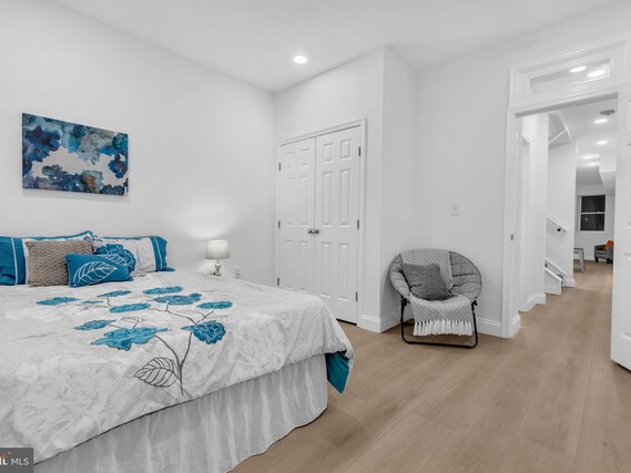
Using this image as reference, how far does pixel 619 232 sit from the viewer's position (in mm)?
2603

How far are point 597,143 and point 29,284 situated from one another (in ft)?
29.8

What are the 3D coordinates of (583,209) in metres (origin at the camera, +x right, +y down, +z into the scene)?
(9.59, -0.95, 11.96)

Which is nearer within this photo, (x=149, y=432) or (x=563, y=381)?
(x=149, y=432)

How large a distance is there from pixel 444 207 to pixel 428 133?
0.86 metres

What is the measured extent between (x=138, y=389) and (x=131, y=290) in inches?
45.6

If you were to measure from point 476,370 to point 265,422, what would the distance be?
1709 mm

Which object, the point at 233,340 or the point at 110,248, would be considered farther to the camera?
the point at 110,248

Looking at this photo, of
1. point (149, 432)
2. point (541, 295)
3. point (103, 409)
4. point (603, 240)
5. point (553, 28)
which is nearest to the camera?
point (103, 409)

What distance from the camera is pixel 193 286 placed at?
7.38 feet

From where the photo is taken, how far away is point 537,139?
4.57m

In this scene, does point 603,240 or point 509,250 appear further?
point 603,240

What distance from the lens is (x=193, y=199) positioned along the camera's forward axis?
12.0 ft

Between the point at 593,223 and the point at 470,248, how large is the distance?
11639 millimetres

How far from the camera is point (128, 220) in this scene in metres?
3.15

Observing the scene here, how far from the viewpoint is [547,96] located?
116 inches

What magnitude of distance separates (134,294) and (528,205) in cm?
459

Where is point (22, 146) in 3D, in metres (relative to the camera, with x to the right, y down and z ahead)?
(-2.27, -0.70, 2.55)

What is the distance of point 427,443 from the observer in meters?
1.64

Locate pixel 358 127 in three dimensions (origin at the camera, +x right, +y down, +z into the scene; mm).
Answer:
(463, -1162, 3557)

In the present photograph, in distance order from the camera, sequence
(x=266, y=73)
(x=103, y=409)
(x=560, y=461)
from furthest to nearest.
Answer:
(x=266, y=73) > (x=560, y=461) > (x=103, y=409)

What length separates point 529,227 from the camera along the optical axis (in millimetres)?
4452

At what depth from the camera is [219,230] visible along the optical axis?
3.91 metres
